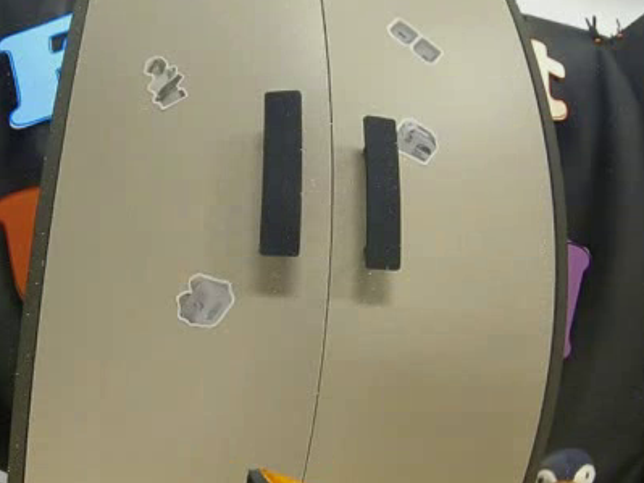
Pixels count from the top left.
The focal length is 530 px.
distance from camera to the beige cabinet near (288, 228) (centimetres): 43.5
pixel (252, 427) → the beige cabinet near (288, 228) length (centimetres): 19.1
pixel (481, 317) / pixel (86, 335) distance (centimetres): 35.9
